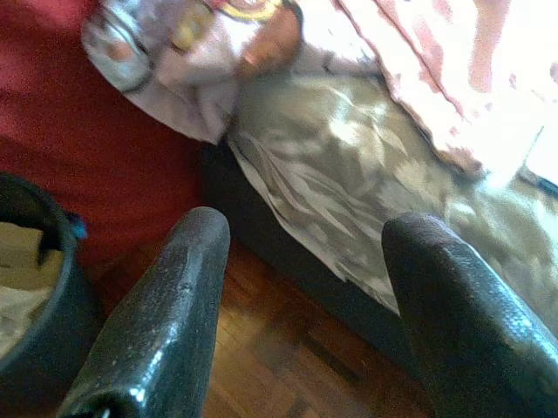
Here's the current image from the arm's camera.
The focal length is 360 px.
Q1. The wooden floor at x=262, y=349 closer than the spot at x=12, y=69?
A) Yes B) No
A1. B

Q2. How far off is the spot at x=520, y=94 from whoever took this picture?
A) 41.2 cm B) 78.1 cm
A2. A

Q3. Where along the depth axis is the spot at x=521, y=108, counting from the camera?
A) 40.3 cm B) 21.2 cm
A3. A

Q4. what depth is the spot at x=379, y=43 at
A) 21.2 cm B) 78.2 cm C) 11.0 cm D) 40.7 cm
A4. D

Q5. So how far is the spot at x=379, y=43 from the wooden floor at x=262, y=349?
A) 100.0 cm B) 52.2 cm C) 191.6 cm
A5. B

Q6. Camera-to-spot at x=203, y=75 range?
A) 38.4 cm B) 22.0 cm C) 67.0 cm
A6. A

